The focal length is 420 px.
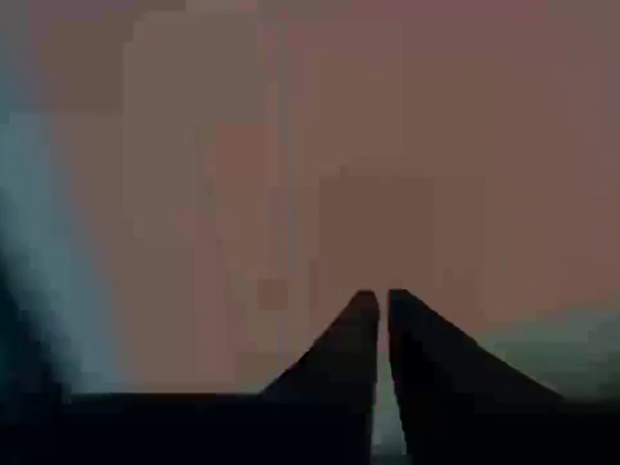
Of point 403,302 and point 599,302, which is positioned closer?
point 403,302

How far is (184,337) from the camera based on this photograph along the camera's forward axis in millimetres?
189

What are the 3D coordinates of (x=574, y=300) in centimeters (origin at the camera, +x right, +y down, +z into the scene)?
(12.3, 3.2, 18.5)

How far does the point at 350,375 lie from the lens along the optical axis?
6.2 cm

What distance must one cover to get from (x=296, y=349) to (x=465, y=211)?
9.7 cm

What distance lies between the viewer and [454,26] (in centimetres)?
15.9

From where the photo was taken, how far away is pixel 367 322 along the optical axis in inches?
3.25

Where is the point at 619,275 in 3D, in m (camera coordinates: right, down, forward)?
(0.144, 0.020, 0.183)

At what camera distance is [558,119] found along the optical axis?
0.17m

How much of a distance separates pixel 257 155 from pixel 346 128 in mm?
37

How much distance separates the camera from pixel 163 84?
160 mm

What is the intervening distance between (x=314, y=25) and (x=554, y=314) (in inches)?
6.47

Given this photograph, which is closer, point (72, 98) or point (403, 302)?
point (403, 302)

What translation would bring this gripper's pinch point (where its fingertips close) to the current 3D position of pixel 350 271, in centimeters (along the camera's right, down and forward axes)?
(-0.1, -0.2, 7.4)

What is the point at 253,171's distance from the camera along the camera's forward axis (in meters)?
0.17

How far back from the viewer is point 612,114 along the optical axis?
165 millimetres

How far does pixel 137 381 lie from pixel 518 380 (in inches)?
6.99

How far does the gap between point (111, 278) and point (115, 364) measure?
0.04 m

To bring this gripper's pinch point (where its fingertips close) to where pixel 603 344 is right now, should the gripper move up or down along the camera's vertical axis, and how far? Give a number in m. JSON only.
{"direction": "down", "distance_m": 0.035}

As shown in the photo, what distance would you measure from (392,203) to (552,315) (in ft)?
0.31

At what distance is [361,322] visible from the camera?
0.08 m

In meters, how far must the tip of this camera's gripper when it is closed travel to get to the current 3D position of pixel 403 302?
0.02

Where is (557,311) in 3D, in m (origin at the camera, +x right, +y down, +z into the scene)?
(0.116, 0.037, 0.187)

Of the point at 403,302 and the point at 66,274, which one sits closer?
the point at 403,302

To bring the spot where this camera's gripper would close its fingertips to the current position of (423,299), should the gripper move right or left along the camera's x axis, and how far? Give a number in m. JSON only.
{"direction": "right", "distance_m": 0.032}
